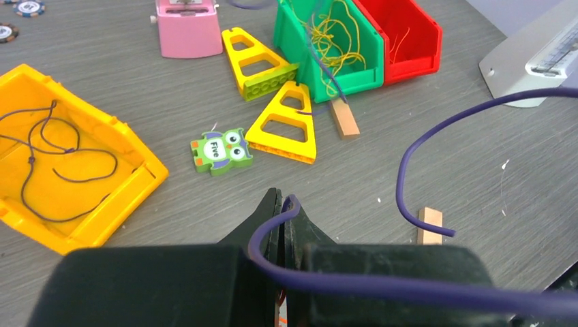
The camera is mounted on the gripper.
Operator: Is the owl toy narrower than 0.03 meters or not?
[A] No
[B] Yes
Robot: A
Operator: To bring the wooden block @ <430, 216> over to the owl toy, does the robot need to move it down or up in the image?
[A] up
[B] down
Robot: A
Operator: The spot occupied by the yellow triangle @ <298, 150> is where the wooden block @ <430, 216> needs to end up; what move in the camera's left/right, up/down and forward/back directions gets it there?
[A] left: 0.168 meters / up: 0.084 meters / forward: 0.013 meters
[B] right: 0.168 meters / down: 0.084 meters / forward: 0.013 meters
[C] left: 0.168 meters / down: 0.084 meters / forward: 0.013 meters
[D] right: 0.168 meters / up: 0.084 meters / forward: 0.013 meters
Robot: A
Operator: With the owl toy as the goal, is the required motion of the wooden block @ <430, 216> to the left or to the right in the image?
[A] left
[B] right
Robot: A
